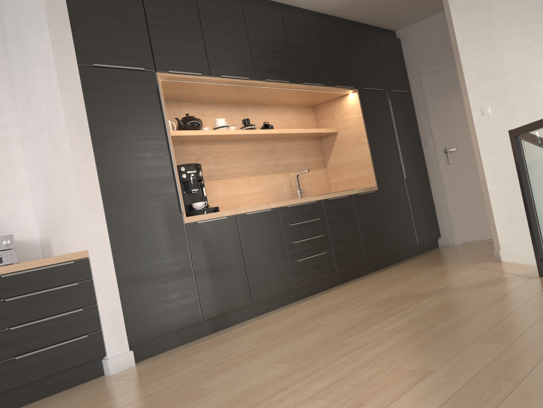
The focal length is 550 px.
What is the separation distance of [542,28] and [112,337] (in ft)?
14.0

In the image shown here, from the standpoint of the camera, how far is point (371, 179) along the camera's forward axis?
5.83m

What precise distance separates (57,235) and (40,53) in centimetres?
115

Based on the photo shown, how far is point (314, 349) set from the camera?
293 centimetres

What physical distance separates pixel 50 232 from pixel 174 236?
0.80 m

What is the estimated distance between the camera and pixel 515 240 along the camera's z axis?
4653 mm

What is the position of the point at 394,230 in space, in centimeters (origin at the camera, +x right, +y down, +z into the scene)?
(132, 29, 591)

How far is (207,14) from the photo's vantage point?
4362 millimetres

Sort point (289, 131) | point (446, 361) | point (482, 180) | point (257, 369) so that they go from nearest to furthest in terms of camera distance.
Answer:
point (446, 361) → point (257, 369) → point (482, 180) → point (289, 131)

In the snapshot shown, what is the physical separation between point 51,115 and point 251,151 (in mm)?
2254

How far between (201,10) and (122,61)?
95 centimetres

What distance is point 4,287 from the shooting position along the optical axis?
2923 mm

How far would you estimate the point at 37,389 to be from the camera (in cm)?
301

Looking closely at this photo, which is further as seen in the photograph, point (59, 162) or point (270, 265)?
point (270, 265)

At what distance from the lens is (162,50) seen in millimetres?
3966

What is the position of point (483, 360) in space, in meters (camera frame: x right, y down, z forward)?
(0.86, 0.63, 2.24)

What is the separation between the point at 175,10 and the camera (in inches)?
162

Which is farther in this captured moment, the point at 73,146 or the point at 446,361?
the point at 73,146

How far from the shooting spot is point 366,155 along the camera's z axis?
5.83 meters

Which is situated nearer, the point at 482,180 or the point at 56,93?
the point at 56,93

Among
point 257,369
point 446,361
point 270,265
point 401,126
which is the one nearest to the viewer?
point 446,361

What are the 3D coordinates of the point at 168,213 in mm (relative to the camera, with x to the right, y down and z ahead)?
(-703, 64, 3779)

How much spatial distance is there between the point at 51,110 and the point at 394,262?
3.84 meters
